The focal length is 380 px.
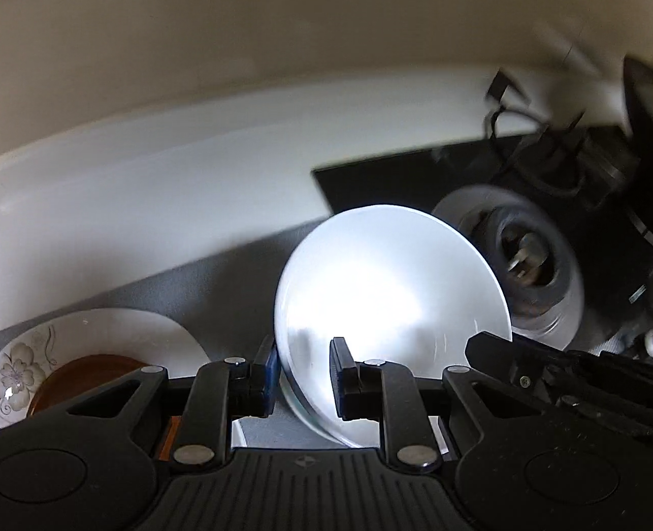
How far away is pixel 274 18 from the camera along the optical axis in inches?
12.56

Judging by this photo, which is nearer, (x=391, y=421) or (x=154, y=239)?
(x=391, y=421)

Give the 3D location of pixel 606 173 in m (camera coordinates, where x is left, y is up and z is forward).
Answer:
(-0.411, 0.131, 0.441)

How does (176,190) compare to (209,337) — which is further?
(176,190)

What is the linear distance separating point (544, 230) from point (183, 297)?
37.4 cm

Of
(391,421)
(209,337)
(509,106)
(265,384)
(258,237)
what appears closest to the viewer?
(391,421)

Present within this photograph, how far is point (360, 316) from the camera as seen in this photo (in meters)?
0.20

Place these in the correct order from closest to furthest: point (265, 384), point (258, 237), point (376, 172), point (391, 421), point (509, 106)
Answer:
point (391, 421) → point (265, 384) → point (258, 237) → point (376, 172) → point (509, 106)

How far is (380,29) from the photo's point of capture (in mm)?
378

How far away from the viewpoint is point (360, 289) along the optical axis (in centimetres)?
19.7

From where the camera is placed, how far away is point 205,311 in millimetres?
308

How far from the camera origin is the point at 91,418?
64 millimetres

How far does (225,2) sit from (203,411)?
34.5 cm

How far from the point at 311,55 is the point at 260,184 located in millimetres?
157

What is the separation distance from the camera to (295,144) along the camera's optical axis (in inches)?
16.24

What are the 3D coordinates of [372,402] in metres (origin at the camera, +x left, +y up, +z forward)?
(-0.013, -0.039, 0.105)

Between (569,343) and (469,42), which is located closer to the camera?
(569,343)

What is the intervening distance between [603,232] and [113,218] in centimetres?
62.4

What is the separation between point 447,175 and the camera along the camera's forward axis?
430 millimetres

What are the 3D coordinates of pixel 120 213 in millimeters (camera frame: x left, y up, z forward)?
(203, 51, 339)

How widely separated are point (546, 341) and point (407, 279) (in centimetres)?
24.8

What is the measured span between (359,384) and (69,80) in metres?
0.36

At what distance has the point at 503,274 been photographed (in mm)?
342
